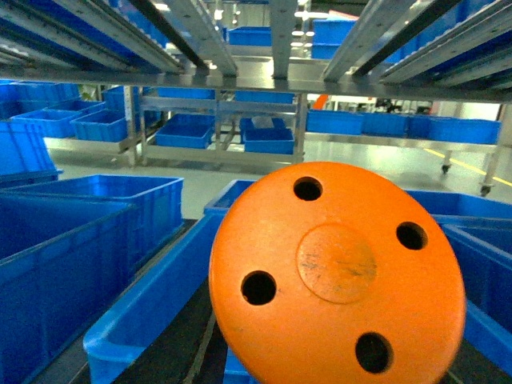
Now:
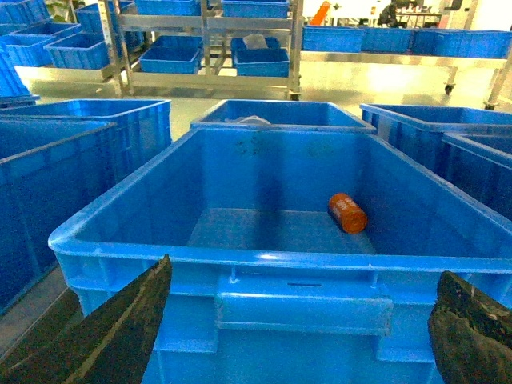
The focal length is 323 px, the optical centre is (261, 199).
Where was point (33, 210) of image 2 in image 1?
[52, 293]
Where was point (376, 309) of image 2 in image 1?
out of view
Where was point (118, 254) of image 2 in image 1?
hidden
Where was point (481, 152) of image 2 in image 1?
[478, 247]
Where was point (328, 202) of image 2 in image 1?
hidden
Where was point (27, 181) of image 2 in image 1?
[52, 265]
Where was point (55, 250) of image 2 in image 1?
[89, 352]
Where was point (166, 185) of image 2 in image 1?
[182, 273]
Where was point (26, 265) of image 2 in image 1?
[36, 349]
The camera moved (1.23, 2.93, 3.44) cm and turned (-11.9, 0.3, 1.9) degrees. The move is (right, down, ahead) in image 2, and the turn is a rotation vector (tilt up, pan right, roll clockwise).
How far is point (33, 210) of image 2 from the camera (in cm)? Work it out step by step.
In image 1: (52, 293)
Lens distortion: small
Without the rotation = (52, 293) rotated by (11.9, -0.3, -1.9) degrees = (60, 230)
Parallax in x = 60 − 33 = 27 px
Pixels from centre = 60 − 261 = -201 px
Depth = (focal length × move right − pixels from centre × move ahead) ÷ parallax = (323 × 1.23 − (-201) × 3.44) ÷ 27 = (397.29 − (-691.44)) ÷ 27 = 1088.73 ÷ 27 = 40.3 cm
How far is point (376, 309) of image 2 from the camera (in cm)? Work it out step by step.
In image 1: out of view, so can't triangulate
Depth by eye ≈ 18.5 cm
